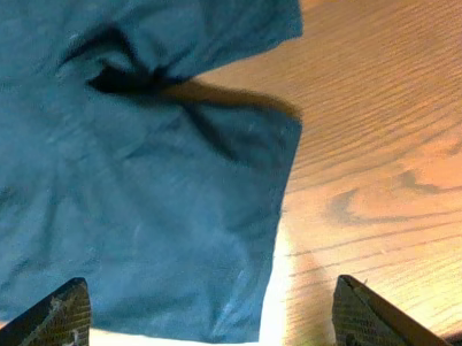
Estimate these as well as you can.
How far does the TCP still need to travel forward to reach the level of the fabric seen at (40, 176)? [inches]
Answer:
10.6
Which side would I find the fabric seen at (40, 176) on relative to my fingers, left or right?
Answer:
left
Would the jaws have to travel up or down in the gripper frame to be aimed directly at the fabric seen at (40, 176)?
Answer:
down
